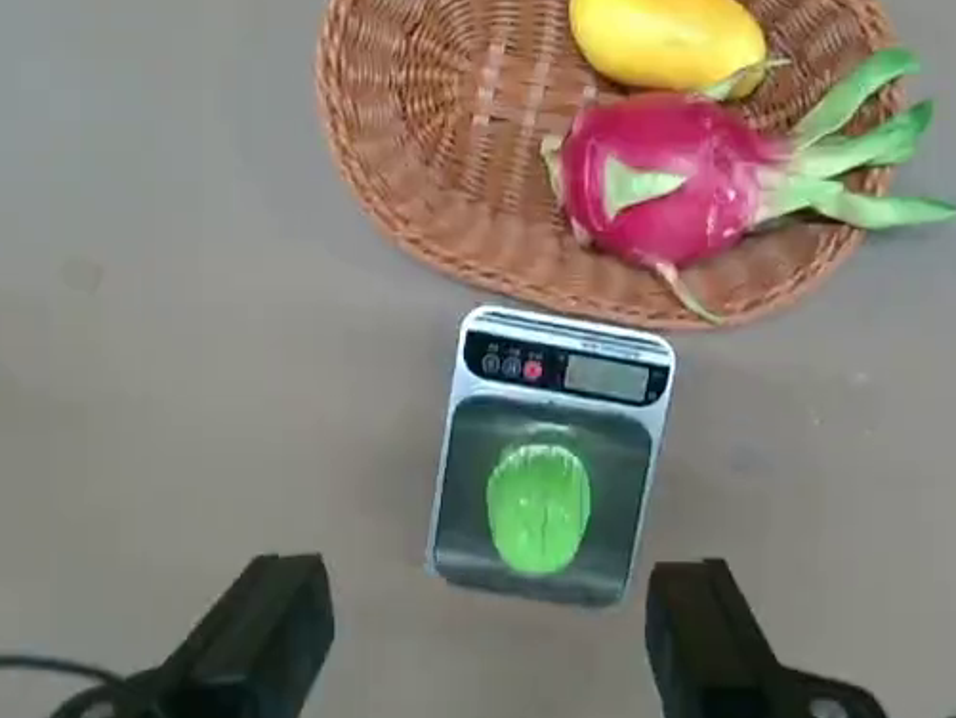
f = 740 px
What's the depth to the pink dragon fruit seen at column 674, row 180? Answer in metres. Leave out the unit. 0.369
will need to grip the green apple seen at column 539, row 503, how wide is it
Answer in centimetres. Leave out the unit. 6.4
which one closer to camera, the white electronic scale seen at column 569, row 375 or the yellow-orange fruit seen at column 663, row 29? yellow-orange fruit
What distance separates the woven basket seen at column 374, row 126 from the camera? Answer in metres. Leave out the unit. 0.469
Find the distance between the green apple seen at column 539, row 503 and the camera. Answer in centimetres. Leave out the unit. 43.8
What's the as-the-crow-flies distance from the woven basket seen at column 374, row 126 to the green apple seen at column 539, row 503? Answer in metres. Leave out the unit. 0.257
